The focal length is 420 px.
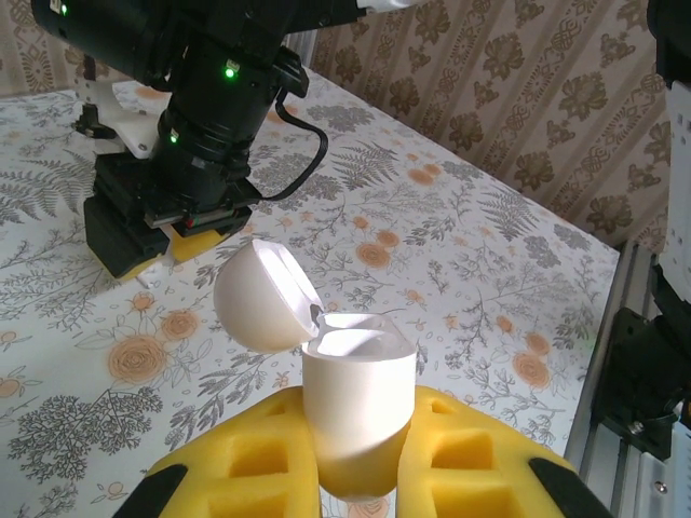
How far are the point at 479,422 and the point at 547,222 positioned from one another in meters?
0.653

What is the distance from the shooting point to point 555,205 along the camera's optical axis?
0.736 metres

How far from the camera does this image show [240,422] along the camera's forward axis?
7.3 cm

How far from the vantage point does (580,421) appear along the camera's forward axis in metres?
0.392

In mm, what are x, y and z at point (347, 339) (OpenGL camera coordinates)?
(0, -15, -79)

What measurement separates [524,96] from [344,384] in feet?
2.441

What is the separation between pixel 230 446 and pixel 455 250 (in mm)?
489

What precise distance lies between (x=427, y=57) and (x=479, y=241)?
1.288 ft

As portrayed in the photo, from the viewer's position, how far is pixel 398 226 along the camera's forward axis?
21.03 inches

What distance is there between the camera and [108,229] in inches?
11.11

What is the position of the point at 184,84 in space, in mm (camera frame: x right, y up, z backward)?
(-96, 102, -243)

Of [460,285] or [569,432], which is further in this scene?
[460,285]

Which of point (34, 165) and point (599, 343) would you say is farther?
point (599, 343)

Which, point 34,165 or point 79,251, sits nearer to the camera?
point 79,251

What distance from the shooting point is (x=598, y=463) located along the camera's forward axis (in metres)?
0.365

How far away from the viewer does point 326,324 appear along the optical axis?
0.266 ft

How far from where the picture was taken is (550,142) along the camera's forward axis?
69.6cm

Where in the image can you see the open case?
(357, 378)
